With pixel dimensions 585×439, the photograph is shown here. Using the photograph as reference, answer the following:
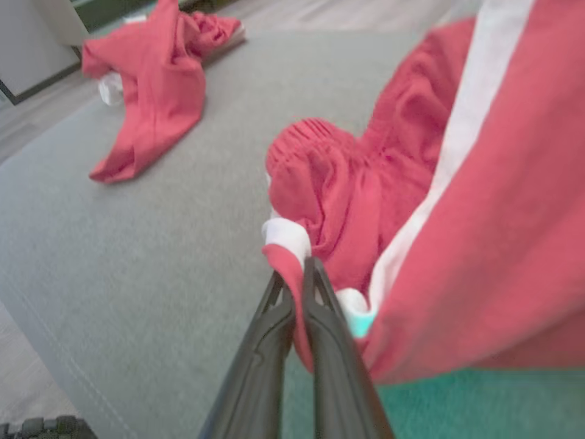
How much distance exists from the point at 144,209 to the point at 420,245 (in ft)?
0.675

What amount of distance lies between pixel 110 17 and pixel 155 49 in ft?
6.318

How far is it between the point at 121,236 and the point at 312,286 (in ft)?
0.611

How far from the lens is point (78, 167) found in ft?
0.975

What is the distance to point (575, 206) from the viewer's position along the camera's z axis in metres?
0.081

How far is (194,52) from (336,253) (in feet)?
1.153

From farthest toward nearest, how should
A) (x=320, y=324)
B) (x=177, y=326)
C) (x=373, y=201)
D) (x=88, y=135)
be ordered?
1. (x=88, y=135)
2. (x=177, y=326)
3. (x=373, y=201)
4. (x=320, y=324)

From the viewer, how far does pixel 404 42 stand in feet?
1.048

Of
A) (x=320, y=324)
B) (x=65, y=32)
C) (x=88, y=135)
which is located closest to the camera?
(x=320, y=324)

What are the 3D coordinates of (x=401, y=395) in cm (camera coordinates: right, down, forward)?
(4.5, 7.1, 11.6)

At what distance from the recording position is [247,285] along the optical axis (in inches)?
6.53

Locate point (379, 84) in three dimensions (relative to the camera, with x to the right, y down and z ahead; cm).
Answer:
(7.4, -11.4, 26.2)

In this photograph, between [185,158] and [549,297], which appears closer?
[549,297]

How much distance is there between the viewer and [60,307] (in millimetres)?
205

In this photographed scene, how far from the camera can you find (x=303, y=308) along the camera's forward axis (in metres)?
0.081

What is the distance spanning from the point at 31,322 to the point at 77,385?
3.14 inches

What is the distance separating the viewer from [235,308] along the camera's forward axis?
160 millimetres

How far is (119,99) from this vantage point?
374mm

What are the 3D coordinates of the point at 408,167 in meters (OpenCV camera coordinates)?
(0.058, -0.026, 0.152)

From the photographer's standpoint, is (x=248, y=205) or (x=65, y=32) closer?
(x=248, y=205)

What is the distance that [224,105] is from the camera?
0.296m

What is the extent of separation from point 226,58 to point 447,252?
15.50 inches

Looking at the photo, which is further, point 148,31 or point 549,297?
point 148,31
